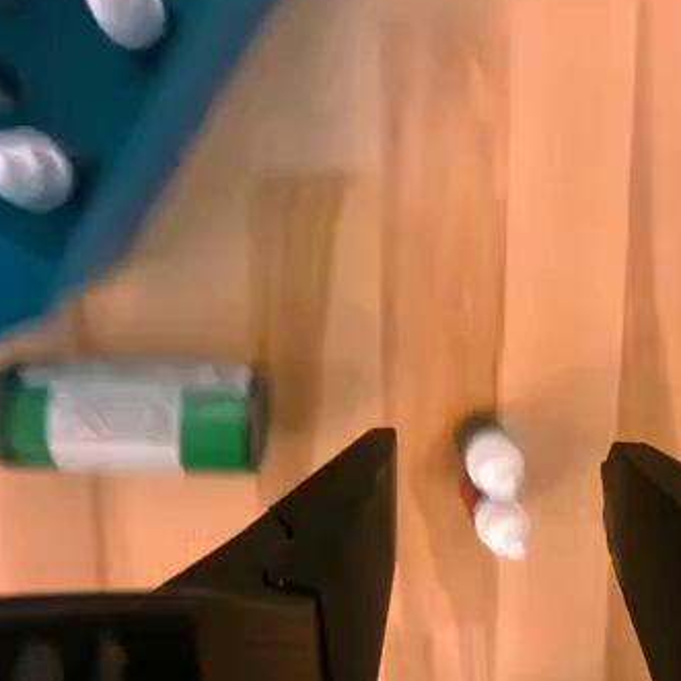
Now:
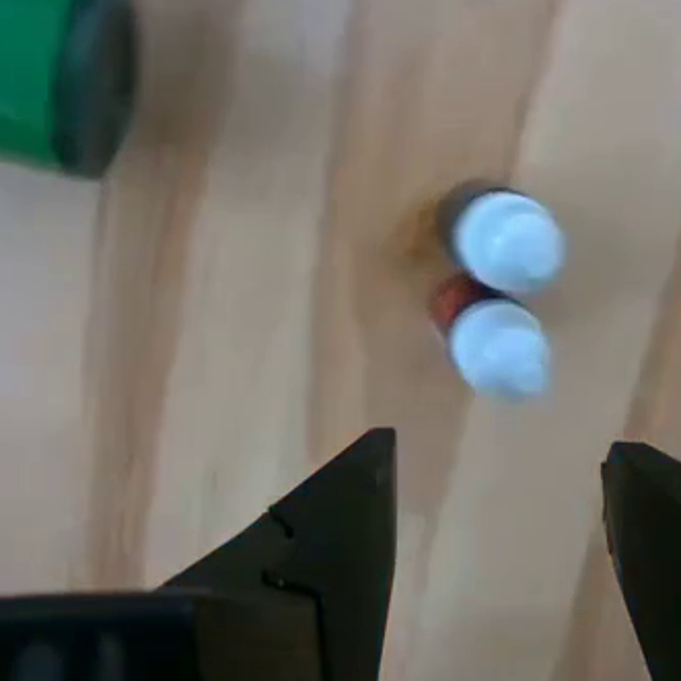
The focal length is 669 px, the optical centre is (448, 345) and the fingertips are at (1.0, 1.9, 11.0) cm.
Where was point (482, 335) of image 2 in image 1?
[487, 521]
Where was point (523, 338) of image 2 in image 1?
[510, 521]
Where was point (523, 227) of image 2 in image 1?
[498, 458]
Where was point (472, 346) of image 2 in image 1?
[483, 527]
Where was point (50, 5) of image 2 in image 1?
[237, 404]
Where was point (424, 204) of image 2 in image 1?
[447, 431]
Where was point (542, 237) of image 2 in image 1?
[509, 463]
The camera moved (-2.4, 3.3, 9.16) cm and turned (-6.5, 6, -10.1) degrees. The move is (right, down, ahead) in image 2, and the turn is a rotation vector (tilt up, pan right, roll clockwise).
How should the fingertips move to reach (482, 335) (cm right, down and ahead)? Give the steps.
In image 1: (487, 521)
Lens distortion: small
Without the rotation = (487, 521) rotated by (6.5, -6, 10.1) degrees = (393, 440)
Shift in y = 440 − 335 = 105 px
Pixels from centre = 440 − 345 = 95 px
Depth = (focal length × move down − pixels from centre × move ahead) ÷ shift = (669 × 3.3 − 95 × 9.16) ÷ 105 = (2207.7 − 870.2) ÷ 105 = 1337.5 ÷ 105 = 12.7 cm
Right of the camera = (x − centre x) × depth ÷ focal length = (482 − 448) × 12.7 ÷ 669 = 0.6 cm
Down from the camera = (y − centre y) × depth ÷ focal length = (335 − 345) × 12.7 ÷ 669 = -0.2 cm
From the fingertips = (right, down, depth) − fingertips = (0.6, -0.2, 12.7) − (1.0, 1.9, 11.0) = (-0.4, -2.1, 1.7) cm
Between the fingers? no
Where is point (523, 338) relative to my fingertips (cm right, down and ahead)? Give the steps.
In image 1: (510, 521)
Lens distortion: small
Without the rotation = (510, 521) rotated by (6.5, -6, 10.1) degrees = (415, 444)
Shift in x = 415 − 523 = -108 px
Pixels from centre = 415 − 448 = -33 px
Depth = (focal length × move right − pixels from centre × move ahead) ÷ shift = (669 × (-2.4) − (-33) × 9.16) ÷ (-108) = (-1605.6 − (-302.28)) ÷ (-108) = -1303.32 ÷ (-108) = 12.1 cm
Right of the camera = (x − centre x) × depth ÷ focal length = (523 − 448) × 12.1 ÷ 669 = 1.4 cm
Down from the camera = (y − centre y) × depth ÷ focal length = (338 − 345) × 12.1 ÷ 669 = -0.1 cm
From the fingertips = (right, down, depth) − fingertips = (1.4, -0.1, 12.1) − (1.0, 1.9, 11.0) = (0.4, -2.0, 1.1) cm
Between the fingers? no
